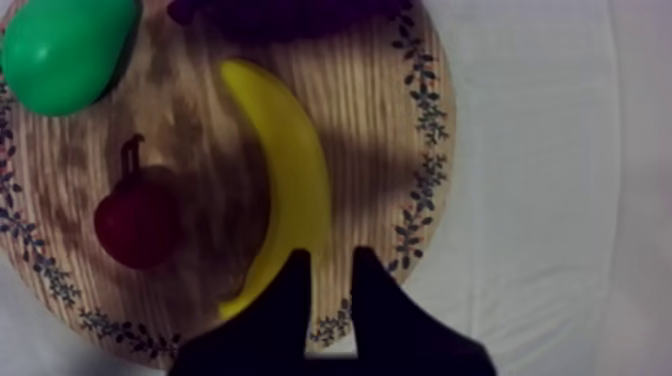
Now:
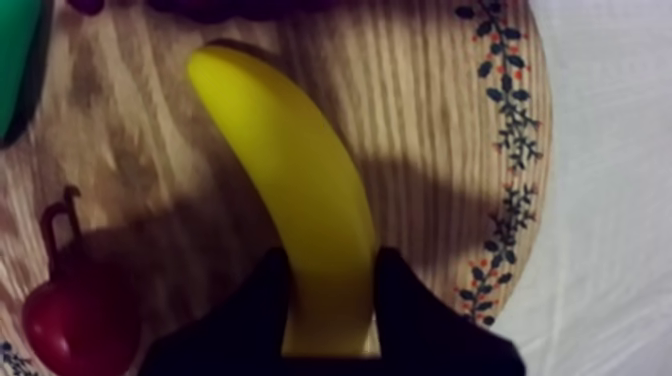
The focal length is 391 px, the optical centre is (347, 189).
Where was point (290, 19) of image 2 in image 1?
[293, 44]
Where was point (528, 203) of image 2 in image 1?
[440, 167]
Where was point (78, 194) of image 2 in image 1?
[143, 140]
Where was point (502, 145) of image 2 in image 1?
[420, 127]
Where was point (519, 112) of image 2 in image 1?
[432, 107]
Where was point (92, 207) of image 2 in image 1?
[151, 149]
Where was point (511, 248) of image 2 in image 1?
[430, 198]
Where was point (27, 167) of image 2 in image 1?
[106, 119]
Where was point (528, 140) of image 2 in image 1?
[439, 125]
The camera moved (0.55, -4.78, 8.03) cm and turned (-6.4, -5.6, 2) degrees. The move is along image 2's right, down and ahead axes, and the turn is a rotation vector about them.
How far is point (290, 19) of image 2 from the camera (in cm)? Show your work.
Same point in image 1: (293, 44)
Lens distortion: too large to triangulate
Estimated depth ≈ 12.1 cm
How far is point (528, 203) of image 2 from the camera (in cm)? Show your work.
Same point in image 1: (440, 167)
Lens distortion: too large to triangulate
Estimated depth ≈ 14.9 cm
